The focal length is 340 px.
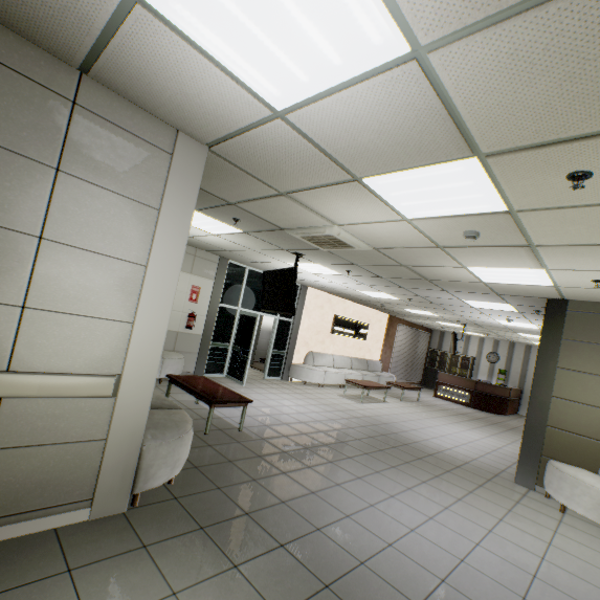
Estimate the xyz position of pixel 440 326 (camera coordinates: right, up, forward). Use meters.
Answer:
(6.67, -1.28, 16.23)

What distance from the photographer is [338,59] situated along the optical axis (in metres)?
1.80

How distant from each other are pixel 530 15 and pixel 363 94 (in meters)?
0.82

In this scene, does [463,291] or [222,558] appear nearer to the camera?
[222,558]

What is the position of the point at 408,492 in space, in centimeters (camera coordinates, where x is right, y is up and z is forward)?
(146, -260, 449)

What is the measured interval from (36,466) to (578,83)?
400cm

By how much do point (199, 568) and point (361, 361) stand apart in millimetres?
12224

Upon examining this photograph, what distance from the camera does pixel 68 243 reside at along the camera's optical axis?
237 cm

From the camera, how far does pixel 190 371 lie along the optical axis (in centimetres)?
869

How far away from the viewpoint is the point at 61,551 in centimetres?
223

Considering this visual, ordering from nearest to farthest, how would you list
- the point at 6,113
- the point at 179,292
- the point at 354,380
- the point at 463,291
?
the point at 6,113 < the point at 463,291 < the point at 179,292 < the point at 354,380

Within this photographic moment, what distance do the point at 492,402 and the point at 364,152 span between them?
1465cm

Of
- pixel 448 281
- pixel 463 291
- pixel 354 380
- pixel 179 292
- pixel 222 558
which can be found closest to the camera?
pixel 222 558

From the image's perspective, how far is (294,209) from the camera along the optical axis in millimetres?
4221

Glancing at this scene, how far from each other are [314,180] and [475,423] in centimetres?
1074

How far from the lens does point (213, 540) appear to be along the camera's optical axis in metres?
2.68

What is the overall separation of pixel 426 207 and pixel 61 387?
139 inches

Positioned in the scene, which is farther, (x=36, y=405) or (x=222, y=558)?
(x=222, y=558)

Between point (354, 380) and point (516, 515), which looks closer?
point (516, 515)

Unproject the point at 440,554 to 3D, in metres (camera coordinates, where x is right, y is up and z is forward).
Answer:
(1.36, -2.48, 3.23)

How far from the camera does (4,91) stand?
2.06 meters

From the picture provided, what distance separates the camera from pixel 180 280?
27.2ft

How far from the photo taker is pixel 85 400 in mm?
2527
